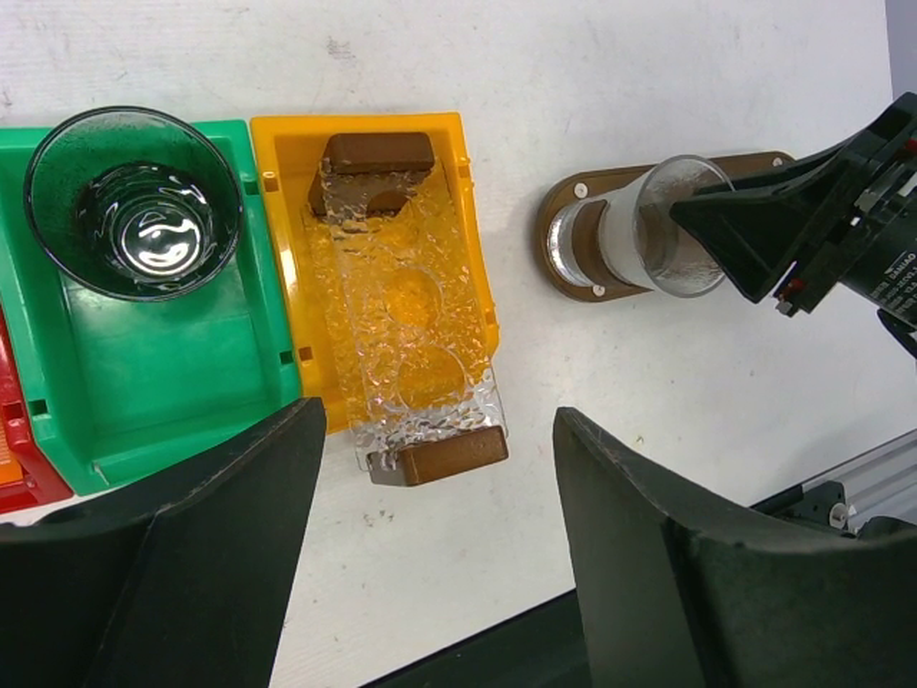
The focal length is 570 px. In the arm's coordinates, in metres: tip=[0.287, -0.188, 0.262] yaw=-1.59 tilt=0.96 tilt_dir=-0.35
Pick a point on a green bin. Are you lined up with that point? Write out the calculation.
Green bin: pixel (86, 416)
Spot straight below the gripper: (319, 381)
Gap right in the image ~ -0.117 m
Gap up in the image ~ -0.021 m
Image right, in the arm's axes = (cos(yaw), sin(yaw)) = (cos(-1.59), sin(-1.59)) = (-0.019, -1.000)
Image up, in the arm's axes = (-sin(yaw), cos(yaw)) = (1.000, -0.019)
Move = gap right * image right + gap up * image up = -0.117 * (-0.019, -1.000) + (-0.021) * (1.000, -0.019) = (-0.019, 0.117) m
Target = tip + move = (0.287, -0.188) + (-0.019, 0.117) = (0.268, -0.071) m
Distance to move = sqrt((-0.019)**2 + 0.117**2) = 0.119 m
Lined up (within 0.02 m)? 0.119 >= 0.02, so no
